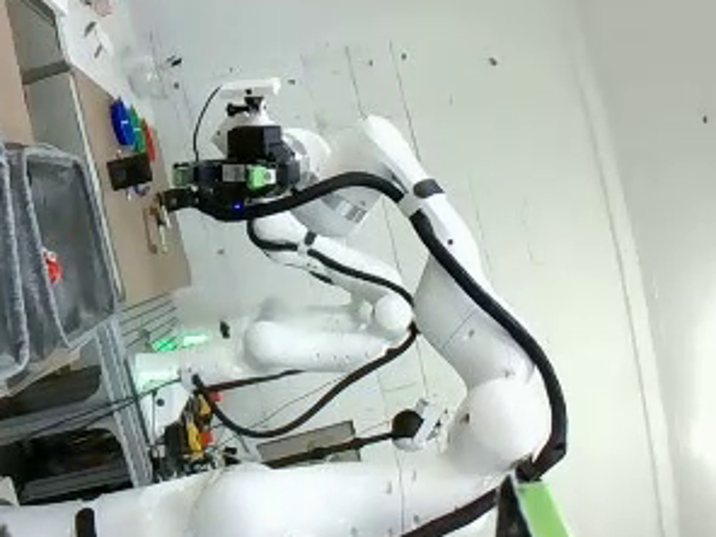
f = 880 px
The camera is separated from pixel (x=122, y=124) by 2.35 m.
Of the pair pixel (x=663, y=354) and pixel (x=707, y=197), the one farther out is pixel (x=663, y=354).
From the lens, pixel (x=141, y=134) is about 2.59 m away.
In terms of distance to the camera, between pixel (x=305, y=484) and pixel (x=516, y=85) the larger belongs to pixel (x=516, y=85).
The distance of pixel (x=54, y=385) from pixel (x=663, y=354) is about 2.55 m.
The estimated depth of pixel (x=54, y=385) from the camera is 2.14 m.
